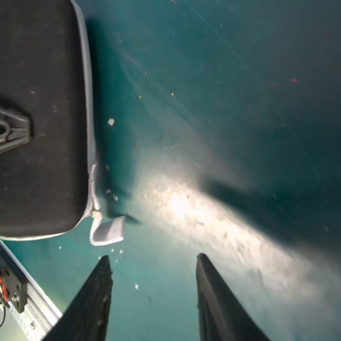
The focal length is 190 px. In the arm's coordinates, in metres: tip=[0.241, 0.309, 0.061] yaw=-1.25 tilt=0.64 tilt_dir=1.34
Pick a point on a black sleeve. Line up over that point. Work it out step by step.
Black sleeve: pixel (29, 118)
Spot straight below the gripper: (186, 232)
Gap right in the picture ≈ -0.097 m
Gap up in the picture ≈ 0.075 m
Picture right, in the arm's axes = (cos(yaw), sin(yaw)) = (cos(-1.25), sin(-1.25)) = (0.315, -0.949)
Picture up, in the arm's axes = (-sin(yaw), cos(yaw)) = (0.949, 0.315)
Move = gap right × picture right + gap up × picture up = -0.097 × (0.315, -0.949) + 0.075 × (0.949, 0.315) = (0.041, 0.116) m
Goal = tip + move = (0.241, 0.309) + (0.041, 0.116) = (0.282, 0.425) m
Distance to move = √(0.041² + 0.116²) = 0.123 m
Lined up before moving (within 0.02 m)? 0.123 ≥ 0.02, so no
